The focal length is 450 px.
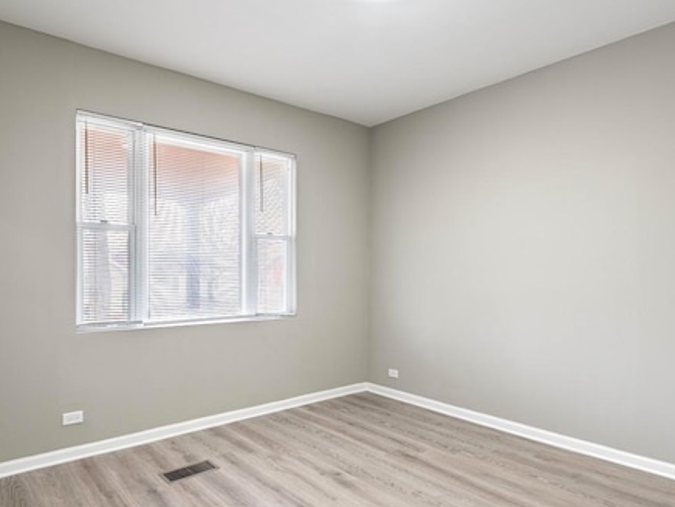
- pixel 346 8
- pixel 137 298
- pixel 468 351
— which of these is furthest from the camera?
pixel 468 351

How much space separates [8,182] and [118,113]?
2.98 ft

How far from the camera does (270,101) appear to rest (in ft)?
14.3

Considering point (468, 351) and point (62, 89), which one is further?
point (468, 351)

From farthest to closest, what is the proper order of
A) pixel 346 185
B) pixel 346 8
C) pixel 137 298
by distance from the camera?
pixel 346 185 → pixel 137 298 → pixel 346 8

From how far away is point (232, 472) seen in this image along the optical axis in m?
2.98

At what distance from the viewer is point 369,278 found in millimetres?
5165

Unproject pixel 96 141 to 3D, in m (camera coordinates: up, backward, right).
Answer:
(0.82, -3.36, -1.79)

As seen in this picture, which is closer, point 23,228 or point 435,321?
point 23,228

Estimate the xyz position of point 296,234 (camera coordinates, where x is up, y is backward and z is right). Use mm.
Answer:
(179, -4517, -412)

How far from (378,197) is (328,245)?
824 mm

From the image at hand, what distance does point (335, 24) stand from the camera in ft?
10.0

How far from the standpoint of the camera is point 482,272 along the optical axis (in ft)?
13.4

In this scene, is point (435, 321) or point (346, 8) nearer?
point (346, 8)

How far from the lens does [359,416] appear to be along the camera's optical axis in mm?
4171

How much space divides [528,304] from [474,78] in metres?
1.95

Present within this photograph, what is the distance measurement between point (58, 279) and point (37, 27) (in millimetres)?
1708

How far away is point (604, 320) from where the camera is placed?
131 inches

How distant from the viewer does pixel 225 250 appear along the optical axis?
408 centimetres

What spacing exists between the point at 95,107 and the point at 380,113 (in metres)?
2.70

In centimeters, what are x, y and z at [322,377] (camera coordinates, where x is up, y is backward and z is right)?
(-129, -470, -16)

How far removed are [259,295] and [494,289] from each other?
83.8 inches

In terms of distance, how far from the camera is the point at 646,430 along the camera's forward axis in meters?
3.09
